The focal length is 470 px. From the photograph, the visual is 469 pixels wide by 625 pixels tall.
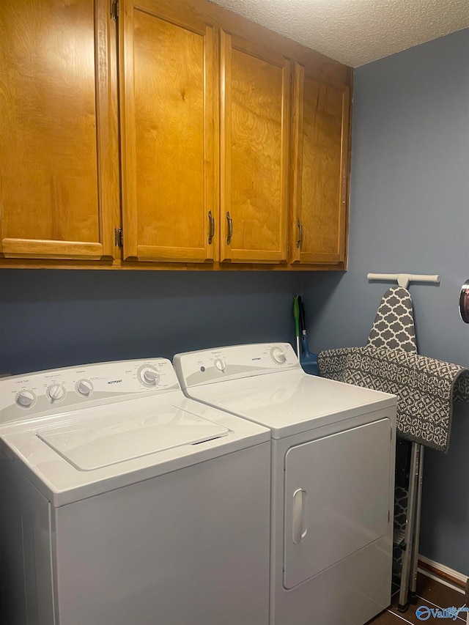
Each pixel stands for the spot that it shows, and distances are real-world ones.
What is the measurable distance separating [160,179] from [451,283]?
52.5 inches

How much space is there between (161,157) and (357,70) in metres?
1.28

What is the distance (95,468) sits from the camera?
1.20m

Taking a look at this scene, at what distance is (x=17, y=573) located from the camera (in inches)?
54.1

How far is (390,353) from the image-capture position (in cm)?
211

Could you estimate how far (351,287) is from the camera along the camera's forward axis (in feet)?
8.14

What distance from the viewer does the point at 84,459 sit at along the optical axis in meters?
1.25

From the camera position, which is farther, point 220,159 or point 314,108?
point 314,108

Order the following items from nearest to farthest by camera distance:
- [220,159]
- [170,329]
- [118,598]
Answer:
1. [118,598]
2. [220,159]
3. [170,329]

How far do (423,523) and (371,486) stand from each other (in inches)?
24.4

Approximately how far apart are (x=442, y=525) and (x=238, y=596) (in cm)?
118

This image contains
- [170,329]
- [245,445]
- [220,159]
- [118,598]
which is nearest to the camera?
[118,598]

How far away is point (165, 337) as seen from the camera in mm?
2162

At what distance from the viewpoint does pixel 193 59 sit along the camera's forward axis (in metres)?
1.73

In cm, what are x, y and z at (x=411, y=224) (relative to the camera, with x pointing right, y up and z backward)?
(83, 41, -221)

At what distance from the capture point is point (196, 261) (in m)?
1.82

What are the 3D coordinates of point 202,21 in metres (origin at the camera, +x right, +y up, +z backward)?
(-0.12, 1.08, -1.74)

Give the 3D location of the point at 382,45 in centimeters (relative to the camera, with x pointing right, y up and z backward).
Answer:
(66, 120, -211)

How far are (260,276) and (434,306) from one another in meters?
0.88

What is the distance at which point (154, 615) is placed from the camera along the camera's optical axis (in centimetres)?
127

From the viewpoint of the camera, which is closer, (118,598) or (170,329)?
(118,598)

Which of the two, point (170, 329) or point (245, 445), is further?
point (170, 329)

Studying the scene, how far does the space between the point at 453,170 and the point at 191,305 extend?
1312 mm
